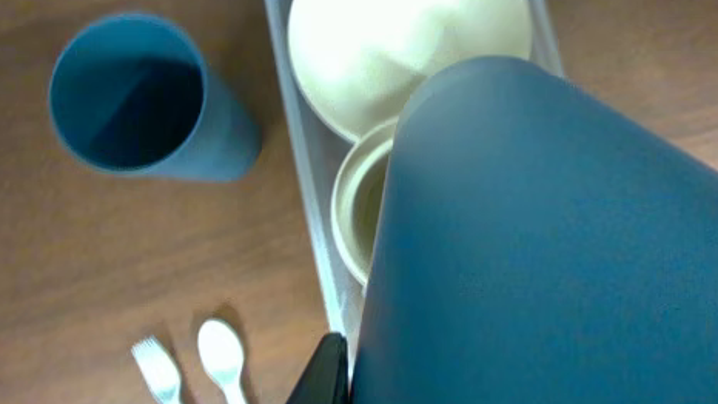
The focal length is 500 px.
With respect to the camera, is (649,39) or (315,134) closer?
(315,134)

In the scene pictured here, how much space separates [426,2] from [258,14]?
6.10 inches

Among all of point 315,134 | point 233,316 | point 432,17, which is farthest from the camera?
point 233,316

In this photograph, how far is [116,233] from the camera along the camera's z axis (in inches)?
17.44

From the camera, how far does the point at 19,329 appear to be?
0.443 meters

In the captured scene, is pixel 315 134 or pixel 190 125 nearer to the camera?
pixel 315 134

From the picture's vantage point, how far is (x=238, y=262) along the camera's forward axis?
1.429 ft

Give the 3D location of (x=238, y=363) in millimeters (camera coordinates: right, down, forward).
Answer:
(-101, 135, 425)

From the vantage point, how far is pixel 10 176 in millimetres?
451

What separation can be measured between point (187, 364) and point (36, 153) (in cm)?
23.5

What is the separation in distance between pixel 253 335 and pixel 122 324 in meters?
0.116

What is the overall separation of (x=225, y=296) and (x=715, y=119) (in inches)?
17.59

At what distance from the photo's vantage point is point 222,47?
17.59 inches

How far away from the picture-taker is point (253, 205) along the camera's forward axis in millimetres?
438

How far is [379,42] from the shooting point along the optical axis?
40.6 centimetres

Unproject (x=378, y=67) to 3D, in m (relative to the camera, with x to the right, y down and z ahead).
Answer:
(0.016, -0.112, 0.410)

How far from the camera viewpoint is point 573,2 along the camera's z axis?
1.415 feet

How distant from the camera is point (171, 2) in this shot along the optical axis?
0.452 metres

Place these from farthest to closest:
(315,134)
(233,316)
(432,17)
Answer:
(233,316) → (432,17) → (315,134)

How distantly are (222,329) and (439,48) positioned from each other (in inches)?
11.66

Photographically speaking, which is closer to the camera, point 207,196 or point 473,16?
point 473,16

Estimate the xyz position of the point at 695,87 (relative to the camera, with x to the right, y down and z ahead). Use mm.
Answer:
(291, -99, 422)

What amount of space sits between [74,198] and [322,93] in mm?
255
